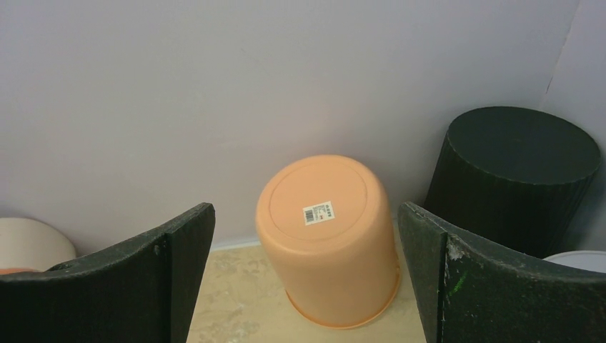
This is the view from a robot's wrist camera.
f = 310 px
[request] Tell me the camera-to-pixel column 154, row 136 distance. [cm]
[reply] 53.2 cm
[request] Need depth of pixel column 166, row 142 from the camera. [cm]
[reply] 54.2 cm
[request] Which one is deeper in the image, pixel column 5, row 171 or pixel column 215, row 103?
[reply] pixel column 5, row 171
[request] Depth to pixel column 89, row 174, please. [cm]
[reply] 59.3 cm
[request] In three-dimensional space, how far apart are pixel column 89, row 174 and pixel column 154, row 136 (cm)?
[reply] 18.3 cm
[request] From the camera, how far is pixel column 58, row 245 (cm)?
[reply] 67.5 cm
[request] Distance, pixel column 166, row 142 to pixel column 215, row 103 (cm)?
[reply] 12.8 cm
